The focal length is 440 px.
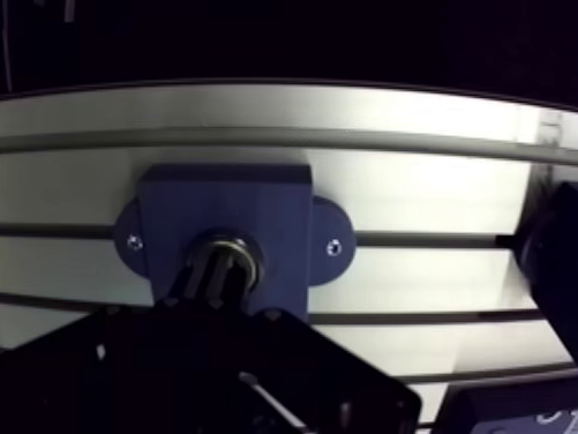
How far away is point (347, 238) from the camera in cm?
20.5

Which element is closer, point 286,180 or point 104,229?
point 286,180

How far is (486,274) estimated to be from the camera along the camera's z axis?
0.225 meters

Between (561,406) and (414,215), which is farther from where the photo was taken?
(561,406)

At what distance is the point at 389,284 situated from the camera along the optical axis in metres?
0.228

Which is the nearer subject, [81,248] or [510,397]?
[81,248]

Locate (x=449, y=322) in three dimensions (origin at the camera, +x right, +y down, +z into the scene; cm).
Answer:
(9.3, 6.1, 24.0)

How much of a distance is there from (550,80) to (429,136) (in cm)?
7.2

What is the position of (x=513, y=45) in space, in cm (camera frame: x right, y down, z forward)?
(10.6, -8.2, 17.8)

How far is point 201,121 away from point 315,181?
59 millimetres

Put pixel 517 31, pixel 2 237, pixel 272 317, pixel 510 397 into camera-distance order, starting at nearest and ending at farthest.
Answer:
pixel 272 317
pixel 517 31
pixel 2 237
pixel 510 397

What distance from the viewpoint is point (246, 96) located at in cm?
18.9

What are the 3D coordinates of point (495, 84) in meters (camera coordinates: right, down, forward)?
(0.098, -0.064, 0.188)

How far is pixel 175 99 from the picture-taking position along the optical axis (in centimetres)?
19.0

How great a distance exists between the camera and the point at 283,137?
202 mm

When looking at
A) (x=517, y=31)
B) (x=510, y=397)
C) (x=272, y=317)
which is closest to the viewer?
(x=272, y=317)

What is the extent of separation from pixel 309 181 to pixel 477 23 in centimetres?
10.8

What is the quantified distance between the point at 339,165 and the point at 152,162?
0.288ft

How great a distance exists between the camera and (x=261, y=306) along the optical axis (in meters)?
0.204

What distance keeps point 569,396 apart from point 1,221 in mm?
384

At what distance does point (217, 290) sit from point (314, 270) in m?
0.071

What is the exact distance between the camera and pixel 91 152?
0.657 ft

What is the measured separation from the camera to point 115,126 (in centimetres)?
19.4
